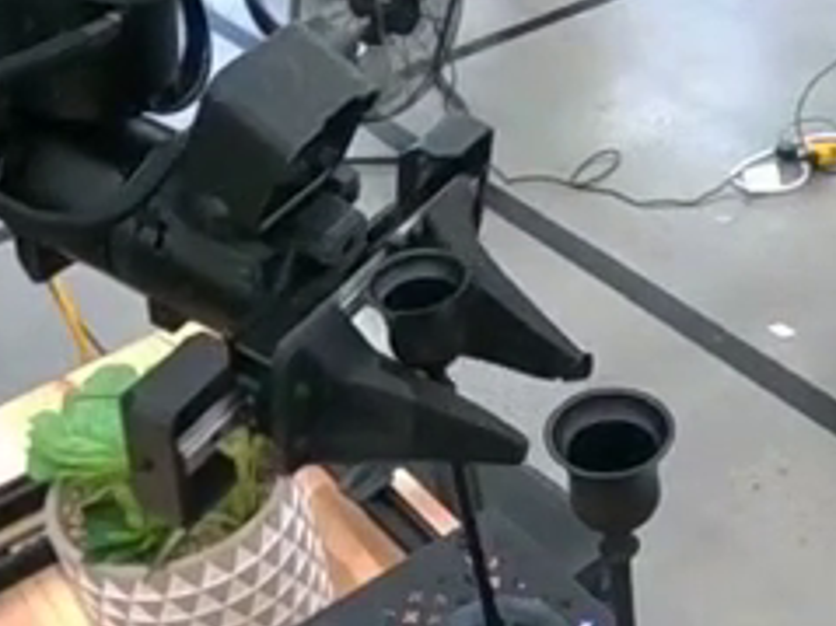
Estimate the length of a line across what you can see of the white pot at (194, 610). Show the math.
Physical size ≈ 13.5 cm
Opposite edges: (79, 594), (330, 579)
Apparent size = sqrt((330 - 79)^2 + (594 - 579)^2) = 251 px
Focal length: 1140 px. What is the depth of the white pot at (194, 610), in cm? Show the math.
Depth = focal length * physical size / apparent size = 1140 * 13.5 / 251 = 61.3 cm
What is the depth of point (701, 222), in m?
2.546
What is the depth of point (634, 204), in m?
2.607
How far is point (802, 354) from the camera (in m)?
2.204
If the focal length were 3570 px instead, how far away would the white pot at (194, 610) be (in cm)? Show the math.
Depth = focal length * physical size / apparent size = 3570 * 13.5 / 251 = 192.0 cm
